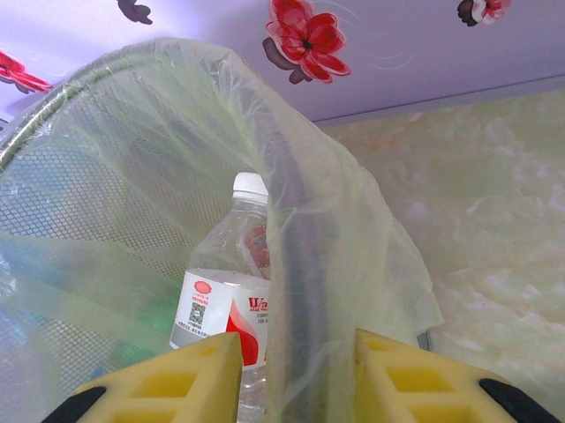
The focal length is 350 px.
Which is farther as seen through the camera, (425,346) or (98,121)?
(425,346)

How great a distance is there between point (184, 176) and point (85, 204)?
3.06 inches

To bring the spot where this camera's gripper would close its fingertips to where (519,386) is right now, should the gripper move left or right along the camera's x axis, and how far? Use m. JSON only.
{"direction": "right", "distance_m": 0.180}

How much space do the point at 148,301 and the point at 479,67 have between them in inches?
15.16

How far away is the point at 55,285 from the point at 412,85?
15.20 inches

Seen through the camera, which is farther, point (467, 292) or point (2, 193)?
point (467, 292)

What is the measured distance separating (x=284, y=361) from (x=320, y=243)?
2.7cm

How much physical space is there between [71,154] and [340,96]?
296 mm

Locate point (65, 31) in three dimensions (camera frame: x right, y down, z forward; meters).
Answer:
(-0.246, -0.203, 0.381)

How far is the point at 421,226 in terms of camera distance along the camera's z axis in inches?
13.42

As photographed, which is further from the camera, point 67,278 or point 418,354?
point 67,278

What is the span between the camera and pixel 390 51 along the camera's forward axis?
0.340 m

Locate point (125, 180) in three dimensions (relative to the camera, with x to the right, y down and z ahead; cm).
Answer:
(-12.7, -2.6, 27.3)

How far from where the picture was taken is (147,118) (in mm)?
244

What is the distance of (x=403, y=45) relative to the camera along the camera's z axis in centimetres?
33.1

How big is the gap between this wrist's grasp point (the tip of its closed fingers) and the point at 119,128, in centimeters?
22.1

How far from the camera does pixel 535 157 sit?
0.308 m

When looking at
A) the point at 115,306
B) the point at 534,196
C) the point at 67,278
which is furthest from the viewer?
the point at 534,196

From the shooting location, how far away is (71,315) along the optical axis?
24.5 centimetres

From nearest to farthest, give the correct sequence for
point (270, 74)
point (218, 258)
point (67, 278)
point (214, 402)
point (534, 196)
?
point (214, 402), point (218, 258), point (67, 278), point (534, 196), point (270, 74)

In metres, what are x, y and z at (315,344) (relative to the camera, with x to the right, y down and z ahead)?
(0.007, 0.028, 0.074)

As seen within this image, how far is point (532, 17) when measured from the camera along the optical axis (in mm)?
284

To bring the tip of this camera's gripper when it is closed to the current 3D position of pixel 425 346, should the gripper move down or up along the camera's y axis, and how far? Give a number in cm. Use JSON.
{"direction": "down", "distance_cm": 8.4}

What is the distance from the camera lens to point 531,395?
0.259 metres

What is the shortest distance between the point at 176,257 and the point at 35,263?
0.107 metres

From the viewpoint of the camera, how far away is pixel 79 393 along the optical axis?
6.2 cm

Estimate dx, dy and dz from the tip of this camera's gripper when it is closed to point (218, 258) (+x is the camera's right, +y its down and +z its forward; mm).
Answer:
(-45, -6, 132)
